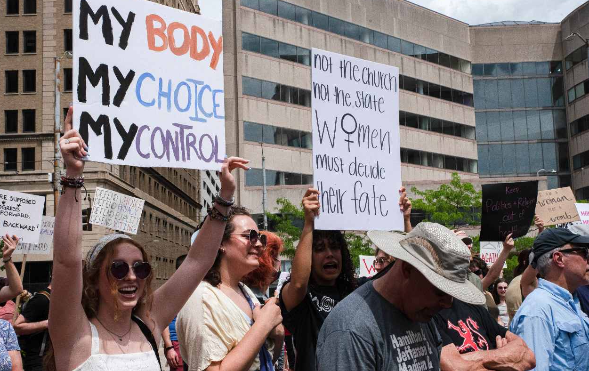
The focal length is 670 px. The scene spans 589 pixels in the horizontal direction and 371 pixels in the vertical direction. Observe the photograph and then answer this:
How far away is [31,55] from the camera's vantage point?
5218 cm

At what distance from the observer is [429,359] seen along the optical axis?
3.02m

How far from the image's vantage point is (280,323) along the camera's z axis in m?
3.64

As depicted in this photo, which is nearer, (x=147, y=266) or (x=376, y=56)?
(x=147, y=266)

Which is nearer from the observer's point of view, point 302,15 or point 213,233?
point 213,233

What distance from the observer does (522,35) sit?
65730mm

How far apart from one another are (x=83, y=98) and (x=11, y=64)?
175 feet

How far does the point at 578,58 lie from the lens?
61.7 meters

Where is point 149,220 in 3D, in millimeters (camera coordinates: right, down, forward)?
(-13578, 3294, 63078)

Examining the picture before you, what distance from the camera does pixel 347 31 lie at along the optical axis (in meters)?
54.8

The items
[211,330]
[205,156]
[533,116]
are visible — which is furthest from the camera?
[533,116]

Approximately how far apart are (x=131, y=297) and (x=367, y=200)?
2646mm

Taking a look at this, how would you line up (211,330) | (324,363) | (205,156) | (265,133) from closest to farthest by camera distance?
(324,363), (211,330), (205,156), (265,133)

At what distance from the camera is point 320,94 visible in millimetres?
5307

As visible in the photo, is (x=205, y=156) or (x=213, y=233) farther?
(x=205, y=156)

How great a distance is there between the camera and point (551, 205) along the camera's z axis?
12216 mm

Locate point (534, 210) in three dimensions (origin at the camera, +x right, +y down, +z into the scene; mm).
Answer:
(2959, 311, 8345)

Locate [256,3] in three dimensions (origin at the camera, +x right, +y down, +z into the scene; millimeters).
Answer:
(-2857, -13664, 50364)

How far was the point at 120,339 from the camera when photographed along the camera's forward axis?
3.07 m

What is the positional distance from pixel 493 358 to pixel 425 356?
574 mm

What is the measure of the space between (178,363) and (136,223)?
12.1 feet

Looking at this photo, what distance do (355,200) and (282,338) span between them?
144 cm

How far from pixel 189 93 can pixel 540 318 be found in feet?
9.03
